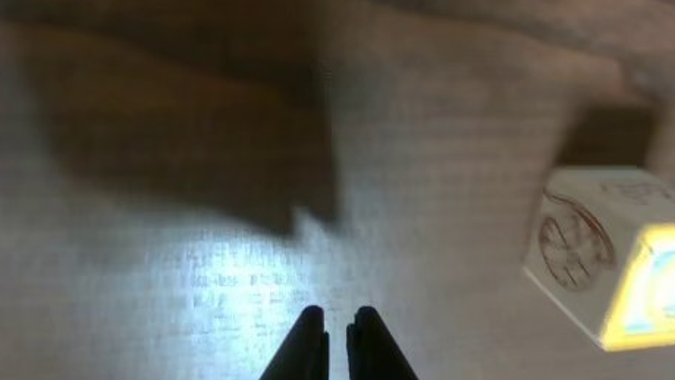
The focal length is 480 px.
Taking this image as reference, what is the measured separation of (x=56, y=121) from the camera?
8.6cm

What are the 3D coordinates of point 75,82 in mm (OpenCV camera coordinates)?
(-47, -19, 84)

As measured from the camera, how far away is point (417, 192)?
11.2cm

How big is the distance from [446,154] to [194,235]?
5.9 cm

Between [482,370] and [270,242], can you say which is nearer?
[270,242]

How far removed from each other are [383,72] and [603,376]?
0.134 meters

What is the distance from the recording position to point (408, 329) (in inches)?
5.12

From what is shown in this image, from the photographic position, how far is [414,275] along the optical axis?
0.402ft

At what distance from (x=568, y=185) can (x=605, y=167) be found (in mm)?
17

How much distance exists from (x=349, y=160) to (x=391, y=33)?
2.8 cm

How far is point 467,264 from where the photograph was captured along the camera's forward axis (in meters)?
0.125

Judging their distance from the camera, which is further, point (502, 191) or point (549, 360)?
point (549, 360)

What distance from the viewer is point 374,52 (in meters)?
0.095

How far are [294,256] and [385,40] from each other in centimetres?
5.2

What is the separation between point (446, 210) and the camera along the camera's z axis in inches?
4.57

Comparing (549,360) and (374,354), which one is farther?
(549,360)

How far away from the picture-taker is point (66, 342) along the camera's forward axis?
107mm

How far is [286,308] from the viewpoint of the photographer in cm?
11.7

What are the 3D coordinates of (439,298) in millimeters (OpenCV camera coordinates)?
(27, 29, 128)

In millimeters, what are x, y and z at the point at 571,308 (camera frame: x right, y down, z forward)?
(55, 28, 113)

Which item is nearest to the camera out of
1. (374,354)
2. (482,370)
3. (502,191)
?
(374,354)

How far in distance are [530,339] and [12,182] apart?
0.456 ft

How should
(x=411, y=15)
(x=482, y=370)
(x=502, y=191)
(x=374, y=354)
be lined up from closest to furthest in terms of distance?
(x=374, y=354) < (x=411, y=15) < (x=502, y=191) < (x=482, y=370)
